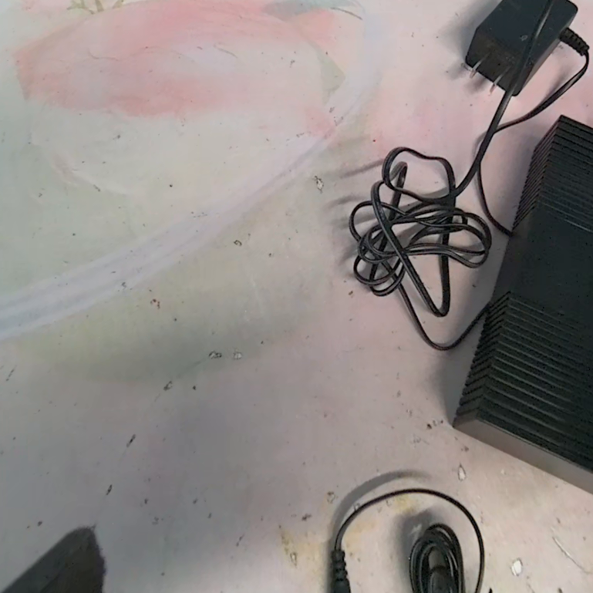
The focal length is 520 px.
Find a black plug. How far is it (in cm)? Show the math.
Position in the image: (499, 42)
Edges: (491, 12), (546, 54)
Size in pixels = sqrt((546 - 491)^2 + (54 - 12)^2) = 69 px
True size: about 3.5 cm
Depth = focal length * true size / size in pixels = 520 * 3.5 / 69 = 26.4 cm
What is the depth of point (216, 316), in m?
0.224
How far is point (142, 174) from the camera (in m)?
0.247
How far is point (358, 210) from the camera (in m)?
0.248
